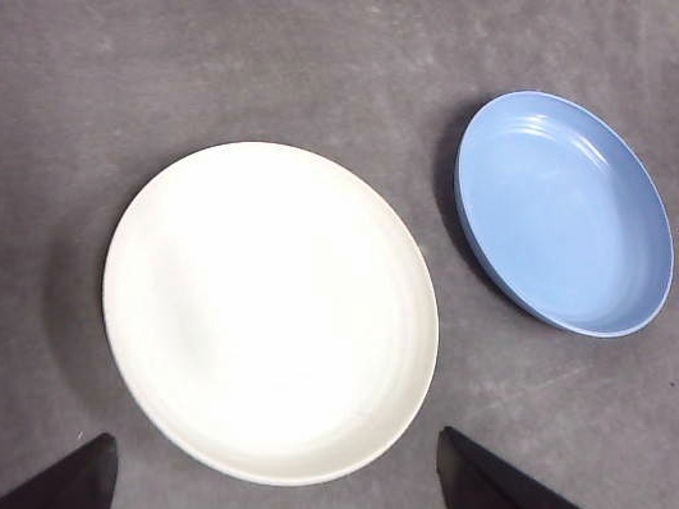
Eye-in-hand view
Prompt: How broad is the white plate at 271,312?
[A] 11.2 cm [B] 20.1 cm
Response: [B]

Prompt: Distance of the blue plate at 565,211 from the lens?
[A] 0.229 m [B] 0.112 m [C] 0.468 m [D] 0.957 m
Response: [C]

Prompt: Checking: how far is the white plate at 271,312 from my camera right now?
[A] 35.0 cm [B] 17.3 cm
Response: [A]

